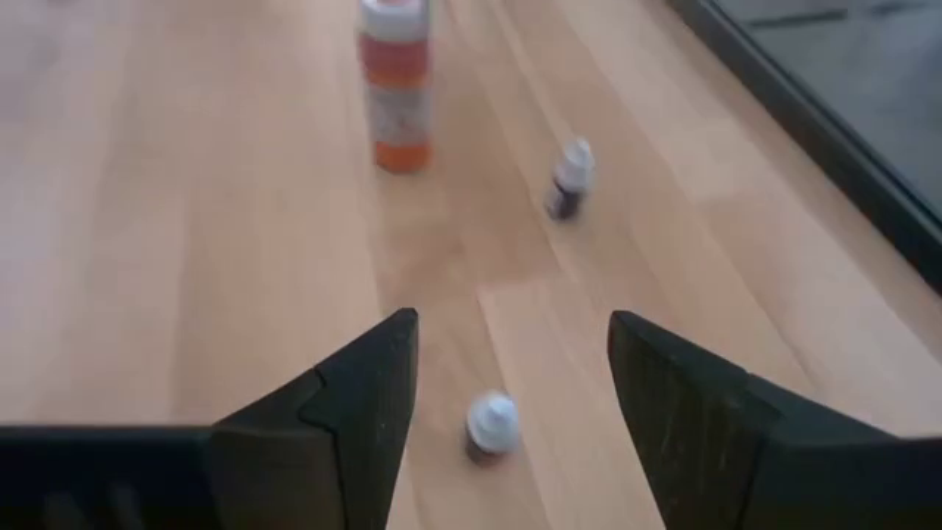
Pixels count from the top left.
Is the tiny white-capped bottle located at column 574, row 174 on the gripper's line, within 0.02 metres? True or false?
False
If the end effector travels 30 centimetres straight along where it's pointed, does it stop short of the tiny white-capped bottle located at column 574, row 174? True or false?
False
